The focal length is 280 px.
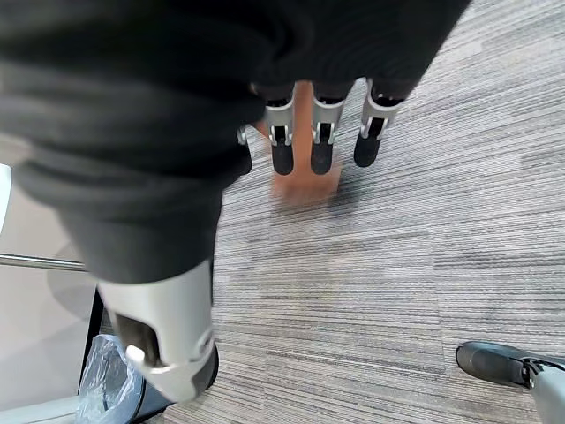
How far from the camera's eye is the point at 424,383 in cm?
53.2

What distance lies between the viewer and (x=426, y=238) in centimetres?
57.4

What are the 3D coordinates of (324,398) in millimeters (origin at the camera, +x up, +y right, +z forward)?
(-391, 122, 629)

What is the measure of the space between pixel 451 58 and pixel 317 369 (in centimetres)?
76.4

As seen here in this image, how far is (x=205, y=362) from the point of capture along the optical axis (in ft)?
0.36

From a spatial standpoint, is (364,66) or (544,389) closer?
(364,66)

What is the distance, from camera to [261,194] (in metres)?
0.86

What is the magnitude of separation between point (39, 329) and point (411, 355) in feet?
4.67

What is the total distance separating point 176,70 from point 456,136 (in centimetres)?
69.0

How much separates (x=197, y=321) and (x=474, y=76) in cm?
75.7

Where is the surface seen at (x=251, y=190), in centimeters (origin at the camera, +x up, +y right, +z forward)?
(11.2, -6.1, 89.6)

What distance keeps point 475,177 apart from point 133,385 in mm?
842

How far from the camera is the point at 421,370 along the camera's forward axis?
53.8 centimetres

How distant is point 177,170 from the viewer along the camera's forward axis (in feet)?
0.17

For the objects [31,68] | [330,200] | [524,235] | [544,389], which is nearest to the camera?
[31,68]

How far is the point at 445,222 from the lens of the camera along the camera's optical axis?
1.845ft

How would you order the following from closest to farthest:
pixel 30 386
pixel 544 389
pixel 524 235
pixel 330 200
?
pixel 544 389, pixel 524 235, pixel 330 200, pixel 30 386

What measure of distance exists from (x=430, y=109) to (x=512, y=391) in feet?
1.83

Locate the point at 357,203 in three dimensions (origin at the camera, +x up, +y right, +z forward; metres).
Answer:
(0.052, 0.212, 0.670)

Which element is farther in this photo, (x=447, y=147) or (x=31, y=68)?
(x=447, y=147)

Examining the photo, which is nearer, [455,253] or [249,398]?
[455,253]

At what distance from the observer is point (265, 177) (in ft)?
2.85

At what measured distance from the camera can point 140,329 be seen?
7.2 centimetres
